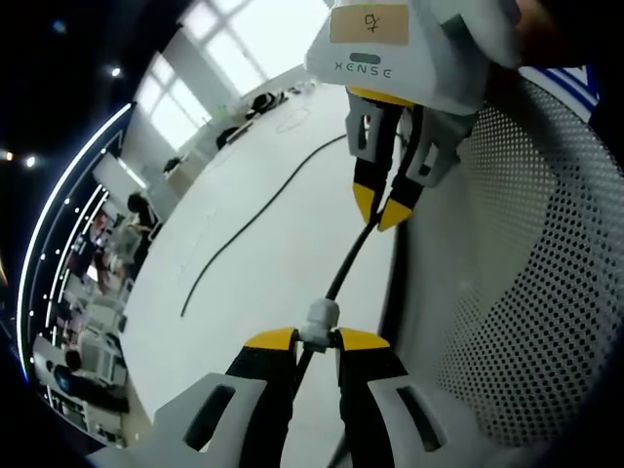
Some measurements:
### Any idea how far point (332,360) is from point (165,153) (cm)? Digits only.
421.3

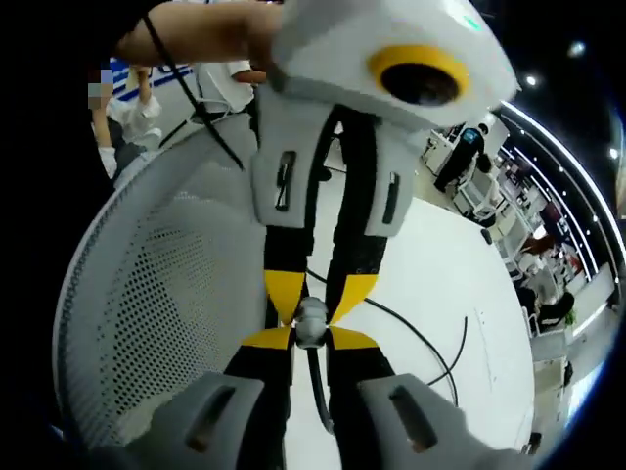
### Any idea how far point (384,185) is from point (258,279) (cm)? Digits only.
27.5

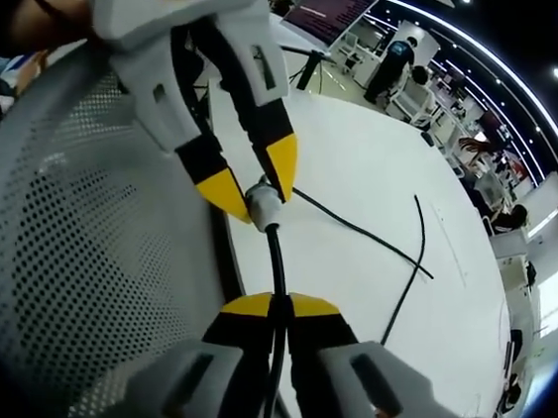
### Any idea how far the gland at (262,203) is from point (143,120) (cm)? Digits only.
8.1

